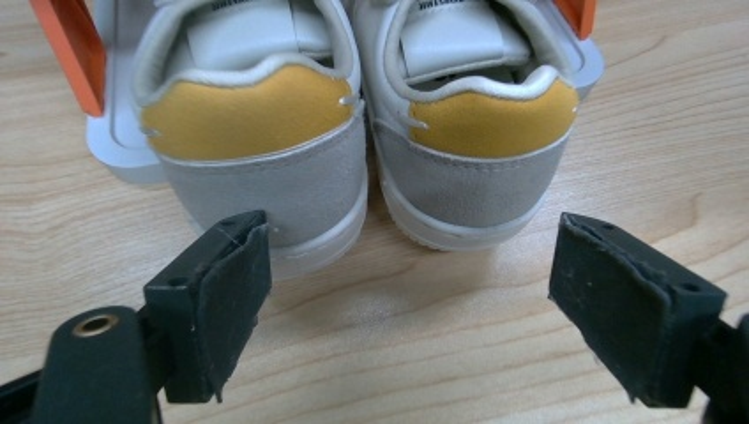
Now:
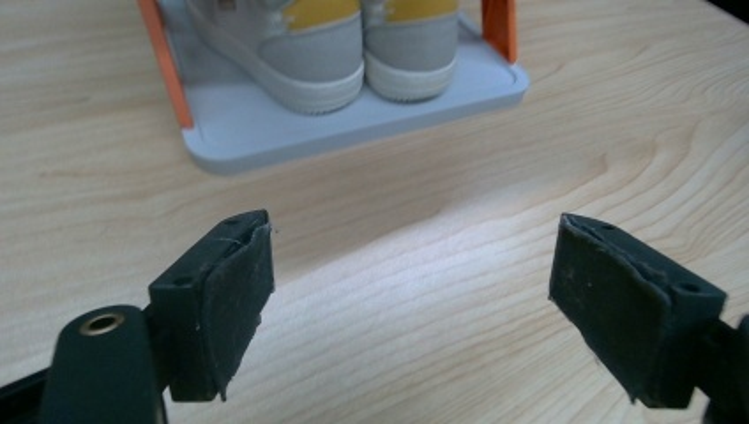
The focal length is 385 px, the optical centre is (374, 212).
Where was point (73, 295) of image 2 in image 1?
out of view
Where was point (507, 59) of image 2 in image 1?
[577, 32]
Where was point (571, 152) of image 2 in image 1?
[643, 187]
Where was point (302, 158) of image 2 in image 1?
hidden
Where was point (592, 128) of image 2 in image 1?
[689, 147]
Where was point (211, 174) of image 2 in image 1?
[120, 176]
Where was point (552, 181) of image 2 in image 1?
hidden
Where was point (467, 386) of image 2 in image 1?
out of view
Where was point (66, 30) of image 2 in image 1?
out of view
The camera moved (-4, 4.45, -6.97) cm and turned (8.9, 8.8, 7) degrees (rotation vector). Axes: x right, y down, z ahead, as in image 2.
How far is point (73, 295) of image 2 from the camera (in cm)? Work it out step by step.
Same point in image 1: out of view, so can't triangulate
Estimated depth ≈ 16.6 cm
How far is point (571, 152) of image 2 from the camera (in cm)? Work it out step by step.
Same point in image 1: (643, 187)
Lens distortion: small
Without the rotation = (643, 187) rotated by (-8.9, -8.8, -7) degrees = (561, 220)
Shift in y = 220 - 152 = 68 px
Pixels from centre = 220 - 212 = 8 px
Depth = (focal length × move down - pixels from centre × move ahead) / shift = (385 × 4.45 - 8 × (-6.97)) / 68 = (1713.25 - (-55.76)) / 68 = 1769.01 / 68 = 26.0 cm
